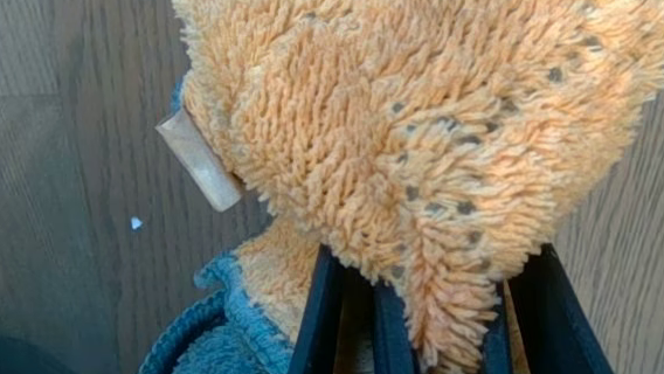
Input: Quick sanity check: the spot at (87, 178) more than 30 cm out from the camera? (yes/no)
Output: yes
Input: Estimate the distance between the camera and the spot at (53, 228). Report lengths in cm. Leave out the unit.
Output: 46.9
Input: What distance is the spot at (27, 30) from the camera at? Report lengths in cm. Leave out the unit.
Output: 41.9
